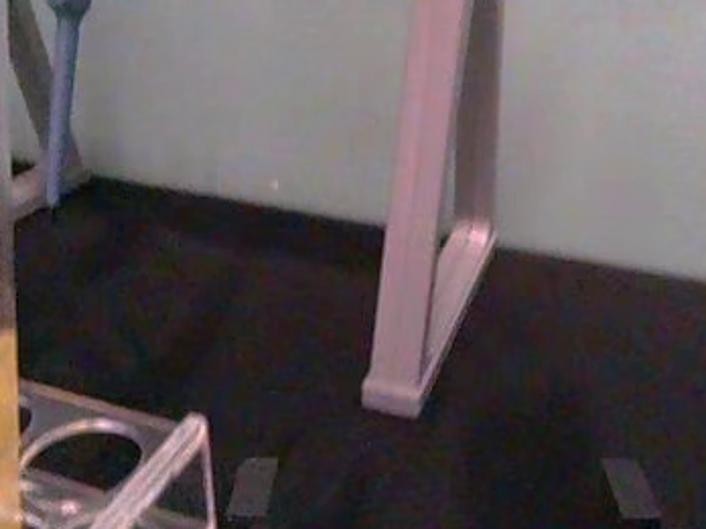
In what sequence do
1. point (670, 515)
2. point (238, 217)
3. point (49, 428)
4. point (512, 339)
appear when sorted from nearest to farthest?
point (49, 428) → point (670, 515) → point (512, 339) → point (238, 217)

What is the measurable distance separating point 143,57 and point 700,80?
1.113 ft

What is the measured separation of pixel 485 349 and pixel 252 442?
4.83 inches

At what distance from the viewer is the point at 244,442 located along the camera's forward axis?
324mm

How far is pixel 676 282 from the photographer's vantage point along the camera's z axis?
1.465 feet

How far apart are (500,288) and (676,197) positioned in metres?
0.11

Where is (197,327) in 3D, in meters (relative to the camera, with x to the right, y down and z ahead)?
(-0.075, 0.030, 0.396)

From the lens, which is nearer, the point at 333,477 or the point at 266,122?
the point at 333,477

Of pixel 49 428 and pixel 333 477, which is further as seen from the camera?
pixel 333 477

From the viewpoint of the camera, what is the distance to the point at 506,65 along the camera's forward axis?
1.442 feet

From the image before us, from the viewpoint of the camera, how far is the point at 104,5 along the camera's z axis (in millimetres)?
511

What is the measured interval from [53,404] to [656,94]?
33.8 cm

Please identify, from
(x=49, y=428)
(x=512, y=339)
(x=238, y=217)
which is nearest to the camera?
(x=49, y=428)

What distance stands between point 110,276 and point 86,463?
145 millimetres

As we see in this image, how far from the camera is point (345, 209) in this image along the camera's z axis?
51.7cm

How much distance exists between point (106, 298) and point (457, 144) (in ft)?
0.65

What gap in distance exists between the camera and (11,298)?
22.1cm

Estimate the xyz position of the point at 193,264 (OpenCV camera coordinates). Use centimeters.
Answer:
(-8.8, 0.0, 45.3)

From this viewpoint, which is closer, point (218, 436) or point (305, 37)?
point (218, 436)

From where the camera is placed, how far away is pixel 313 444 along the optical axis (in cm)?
32.3

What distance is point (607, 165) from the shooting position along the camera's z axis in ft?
1.46

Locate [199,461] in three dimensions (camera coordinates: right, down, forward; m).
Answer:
(-0.041, 0.052, 0.218)

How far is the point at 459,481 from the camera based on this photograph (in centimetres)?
30.5
